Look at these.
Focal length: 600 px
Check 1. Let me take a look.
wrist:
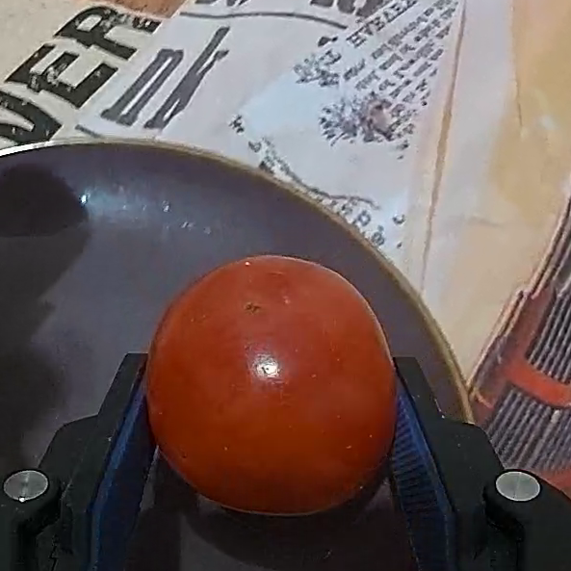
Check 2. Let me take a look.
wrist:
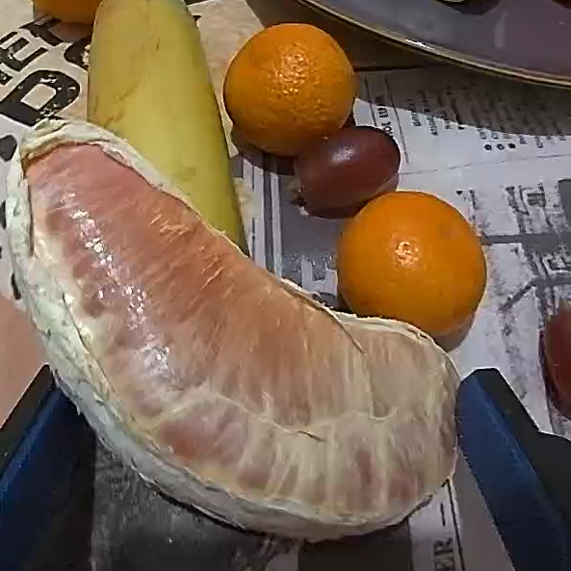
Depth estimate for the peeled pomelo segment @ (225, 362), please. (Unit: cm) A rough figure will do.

9 centimetres.

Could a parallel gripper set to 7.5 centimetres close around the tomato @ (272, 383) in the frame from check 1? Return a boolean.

True

